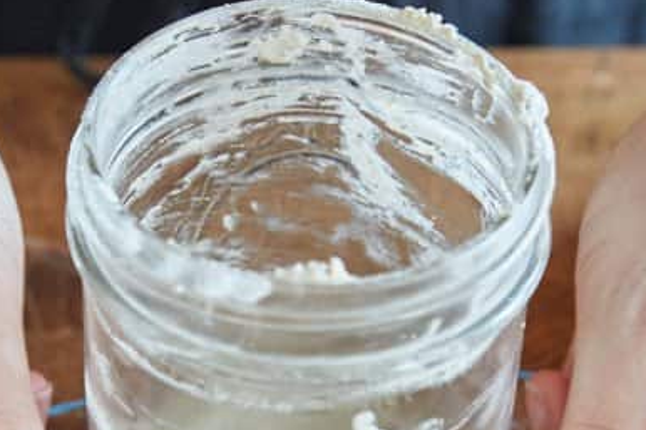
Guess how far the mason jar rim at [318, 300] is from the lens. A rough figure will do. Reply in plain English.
43 cm, roughly.
